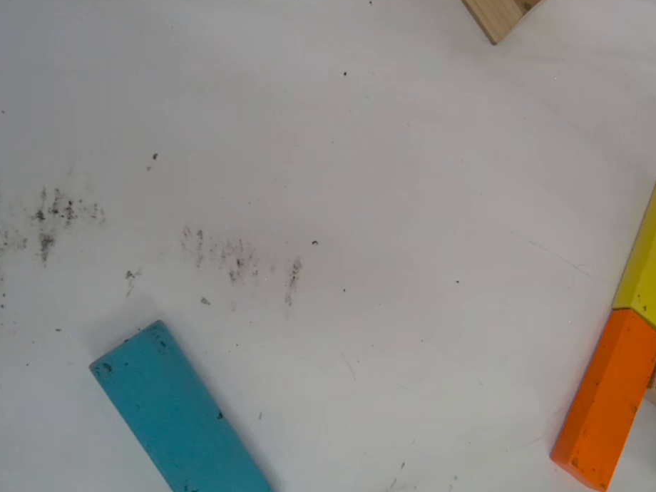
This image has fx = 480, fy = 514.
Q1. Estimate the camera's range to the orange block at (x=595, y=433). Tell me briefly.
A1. 24.7 centimetres from the camera.

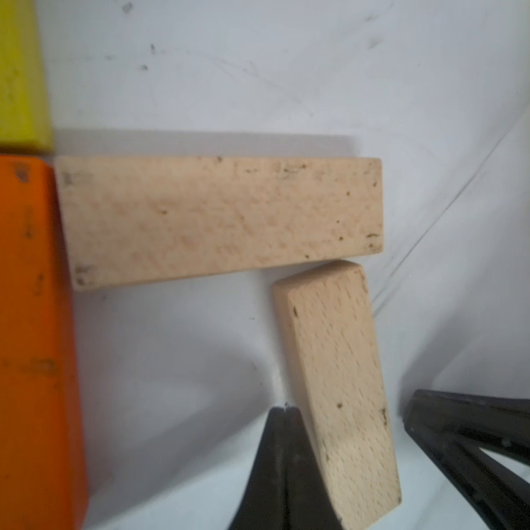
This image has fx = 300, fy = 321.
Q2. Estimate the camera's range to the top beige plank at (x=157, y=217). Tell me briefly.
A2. 7.3 centimetres from the camera.

